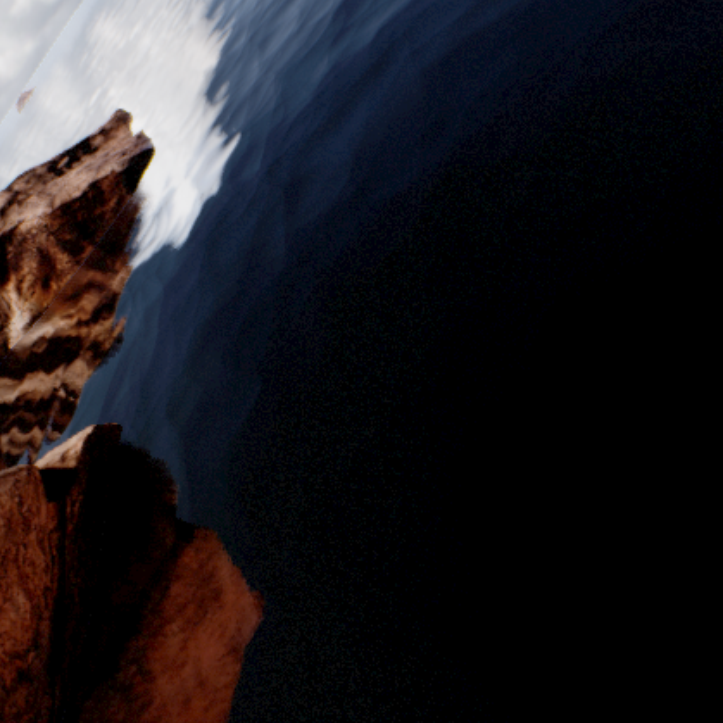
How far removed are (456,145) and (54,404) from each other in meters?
27.7

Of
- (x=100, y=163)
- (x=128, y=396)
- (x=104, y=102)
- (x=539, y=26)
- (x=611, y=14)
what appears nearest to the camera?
(x=611, y=14)

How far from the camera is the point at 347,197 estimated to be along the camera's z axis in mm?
21547

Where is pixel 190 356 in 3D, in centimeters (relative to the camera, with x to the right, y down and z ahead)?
(-769, -24, 2378)

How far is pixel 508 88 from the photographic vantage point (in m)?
18.4

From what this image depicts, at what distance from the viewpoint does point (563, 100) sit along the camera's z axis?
1657 centimetres

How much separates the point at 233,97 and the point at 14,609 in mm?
33124

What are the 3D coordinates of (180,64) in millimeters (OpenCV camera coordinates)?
(-18242, -29480, 53248)

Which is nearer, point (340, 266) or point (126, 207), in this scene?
point (340, 266)

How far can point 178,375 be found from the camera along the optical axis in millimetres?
23704

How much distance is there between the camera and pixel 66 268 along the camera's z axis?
142 ft

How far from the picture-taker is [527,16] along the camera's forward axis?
773 inches

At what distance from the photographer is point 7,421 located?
36.7 meters

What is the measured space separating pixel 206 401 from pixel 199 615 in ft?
26.6

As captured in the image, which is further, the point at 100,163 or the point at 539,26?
the point at 100,163

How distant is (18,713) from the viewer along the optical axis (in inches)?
652

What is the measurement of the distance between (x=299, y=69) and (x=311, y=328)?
19.8 m

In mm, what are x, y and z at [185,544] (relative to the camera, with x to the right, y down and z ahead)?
(-5959, 6091, 17859)

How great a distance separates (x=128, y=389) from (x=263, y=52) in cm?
2546

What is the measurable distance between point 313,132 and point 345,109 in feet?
6.63

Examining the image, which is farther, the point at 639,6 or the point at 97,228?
the point at 97,228

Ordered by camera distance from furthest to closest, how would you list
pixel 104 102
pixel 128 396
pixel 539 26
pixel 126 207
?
pixel 104 102 → pixel 126 207 → pixel 128 396 → pixel 539 26

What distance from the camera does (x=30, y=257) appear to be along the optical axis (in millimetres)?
42948
